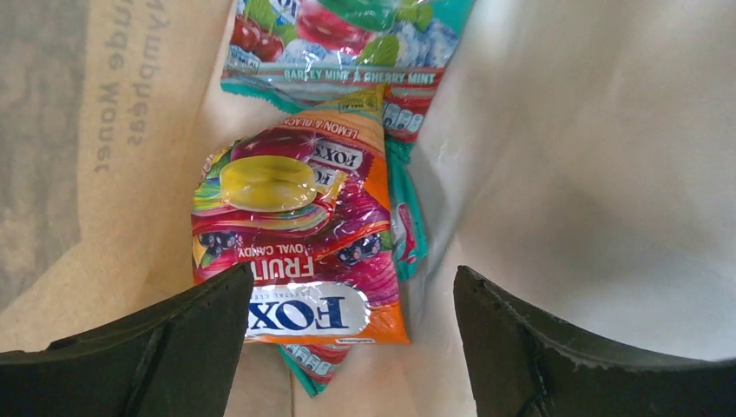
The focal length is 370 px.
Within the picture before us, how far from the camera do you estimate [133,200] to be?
0.722ft

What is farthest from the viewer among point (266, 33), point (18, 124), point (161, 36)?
point (266, 33)

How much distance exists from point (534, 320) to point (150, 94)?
21.3cm

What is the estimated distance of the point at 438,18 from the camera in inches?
8.10

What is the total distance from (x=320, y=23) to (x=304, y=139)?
7.2cm

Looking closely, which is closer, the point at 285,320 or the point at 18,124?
the point at 18,124

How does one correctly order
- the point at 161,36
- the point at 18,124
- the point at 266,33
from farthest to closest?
the point at 266,33
the point at 161,36
the point at 18,124

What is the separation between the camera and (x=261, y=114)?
0.245m

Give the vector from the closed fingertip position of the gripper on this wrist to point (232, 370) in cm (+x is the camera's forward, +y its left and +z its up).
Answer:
(-2.3, 4.0, -2.9)

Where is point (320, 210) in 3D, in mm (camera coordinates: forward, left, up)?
(196, 28, 1)

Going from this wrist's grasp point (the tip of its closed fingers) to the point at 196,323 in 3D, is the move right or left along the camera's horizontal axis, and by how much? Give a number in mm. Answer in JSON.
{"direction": "left", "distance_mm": 39}

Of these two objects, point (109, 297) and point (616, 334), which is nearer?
point (616, 334)

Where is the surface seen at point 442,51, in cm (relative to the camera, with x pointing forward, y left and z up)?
(21.3, -3.9, 9.2)

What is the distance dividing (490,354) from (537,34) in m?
0.178

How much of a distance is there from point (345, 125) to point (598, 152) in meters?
0.134

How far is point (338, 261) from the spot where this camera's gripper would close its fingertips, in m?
0.052

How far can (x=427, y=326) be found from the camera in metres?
0.258

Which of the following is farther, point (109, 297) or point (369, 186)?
point (109, 297)

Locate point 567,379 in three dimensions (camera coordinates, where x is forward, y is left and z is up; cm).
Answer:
(6.5, -3.4, -2.9)

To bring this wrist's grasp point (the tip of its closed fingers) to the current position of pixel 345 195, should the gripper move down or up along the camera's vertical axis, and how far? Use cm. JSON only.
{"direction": "up", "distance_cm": 3.3}

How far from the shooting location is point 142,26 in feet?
0.580

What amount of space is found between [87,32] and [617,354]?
0.696ft

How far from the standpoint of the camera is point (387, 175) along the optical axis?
0.675ft

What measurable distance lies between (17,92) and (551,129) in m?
0.240

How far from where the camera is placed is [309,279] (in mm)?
201

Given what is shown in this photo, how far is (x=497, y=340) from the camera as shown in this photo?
99 millimetres

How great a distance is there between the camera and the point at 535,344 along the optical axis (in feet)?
0.256
